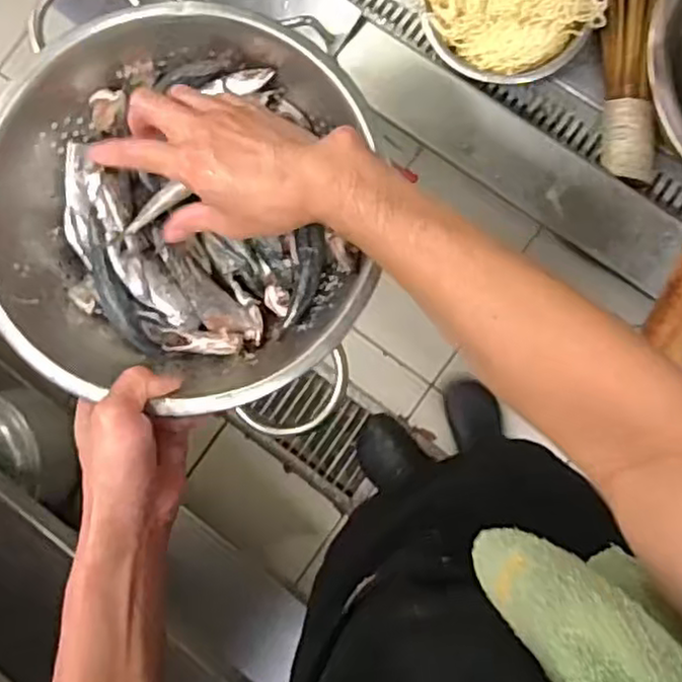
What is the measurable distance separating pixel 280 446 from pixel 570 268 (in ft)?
2.835

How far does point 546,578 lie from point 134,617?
0.790ft

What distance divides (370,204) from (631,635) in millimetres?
229

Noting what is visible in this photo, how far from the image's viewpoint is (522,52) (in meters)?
0.617

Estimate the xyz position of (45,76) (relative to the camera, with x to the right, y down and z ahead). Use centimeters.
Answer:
(-20.0, -18.7, 47.5)

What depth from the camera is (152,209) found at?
0.499 metres

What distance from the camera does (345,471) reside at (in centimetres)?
137.8

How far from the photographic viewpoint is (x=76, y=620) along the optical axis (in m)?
0.421

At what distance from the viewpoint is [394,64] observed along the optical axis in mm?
627

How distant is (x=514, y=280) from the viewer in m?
0.335

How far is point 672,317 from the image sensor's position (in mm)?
473

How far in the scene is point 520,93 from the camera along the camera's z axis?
67.5 cm

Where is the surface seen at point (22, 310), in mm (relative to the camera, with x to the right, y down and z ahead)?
(-200, -26, 469)

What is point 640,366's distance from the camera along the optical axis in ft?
1.025

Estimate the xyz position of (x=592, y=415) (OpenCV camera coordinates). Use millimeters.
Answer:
(116, 31, 318)

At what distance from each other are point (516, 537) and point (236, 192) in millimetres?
241
